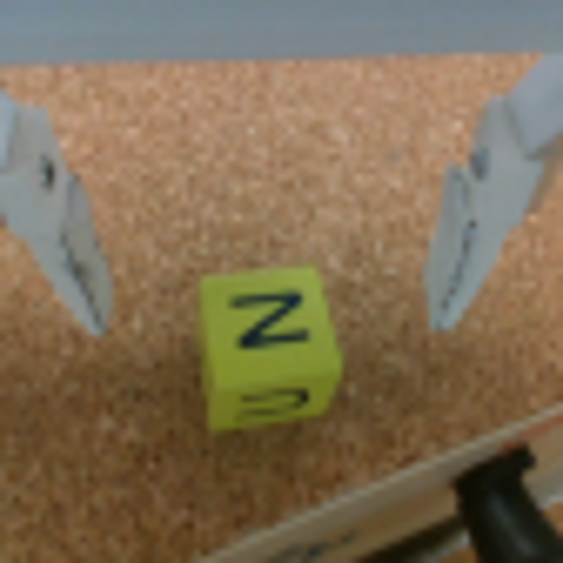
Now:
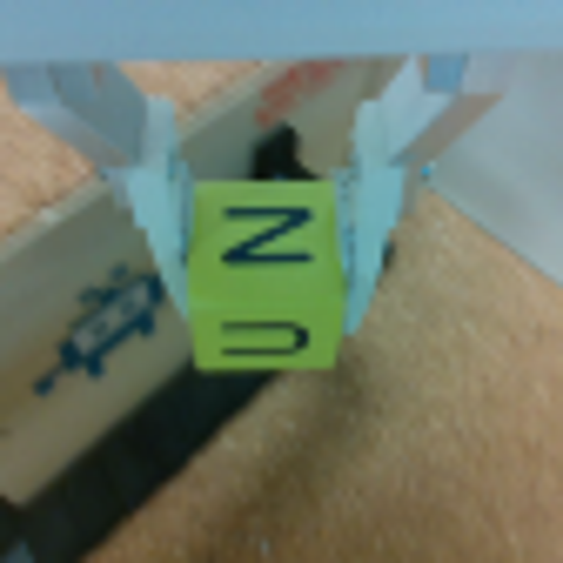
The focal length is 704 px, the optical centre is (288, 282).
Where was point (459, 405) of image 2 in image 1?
out of view
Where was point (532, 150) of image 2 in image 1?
out of view
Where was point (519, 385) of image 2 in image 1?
out of view
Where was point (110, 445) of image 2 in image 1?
out of view
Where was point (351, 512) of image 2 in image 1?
out of view
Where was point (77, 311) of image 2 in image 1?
out of view
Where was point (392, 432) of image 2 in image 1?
out of view
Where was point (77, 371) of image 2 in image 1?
out of view
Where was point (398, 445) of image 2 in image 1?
out of view
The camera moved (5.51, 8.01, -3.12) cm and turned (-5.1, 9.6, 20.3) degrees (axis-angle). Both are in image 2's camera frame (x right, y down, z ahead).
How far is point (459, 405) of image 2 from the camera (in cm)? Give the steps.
Same point in image 1: out of view, so can't triangulate
Estimated depth: about 44.0 cm
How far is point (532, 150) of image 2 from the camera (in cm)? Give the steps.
Same point in image 1: out of view, so can't triangulate
Estimated depth: about 44.3 cm
